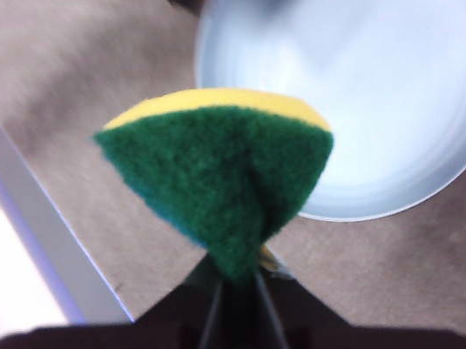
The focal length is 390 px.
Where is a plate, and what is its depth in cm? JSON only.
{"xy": [389, 79], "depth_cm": 29.3}
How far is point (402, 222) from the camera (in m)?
0.274
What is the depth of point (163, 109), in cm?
9.1
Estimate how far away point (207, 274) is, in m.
0.103
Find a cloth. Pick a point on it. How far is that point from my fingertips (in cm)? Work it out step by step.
Where the fingertips would meet: at (238, 249), depth ≈ 13.4 cm
Cloth: at (215, 176), depth ≈ 9.2 cm
Forward = object depth - fingertip depth = 9.2 - 13.4 = -4.2 cm
Right of the fingertips ≈ -0.5 cm
Down from the fingertips ≈ -2.5 cm
Straight-line distance = √(forward² + right² + down²) = √((-4.2)² + (-0.5)² + (-2.5)²) = 4.9 cm
